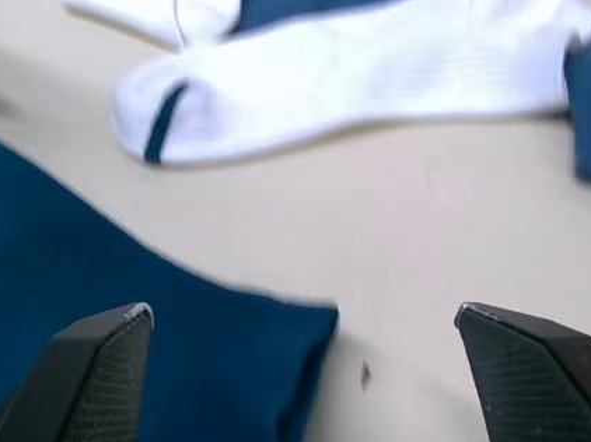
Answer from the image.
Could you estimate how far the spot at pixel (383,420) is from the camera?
15.1 cm
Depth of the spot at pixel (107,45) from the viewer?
30.1 cm
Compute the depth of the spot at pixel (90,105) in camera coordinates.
26.6 cm
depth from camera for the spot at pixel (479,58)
25.3 cm
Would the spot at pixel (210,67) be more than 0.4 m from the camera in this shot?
No
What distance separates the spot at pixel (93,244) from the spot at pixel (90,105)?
9.8 cm
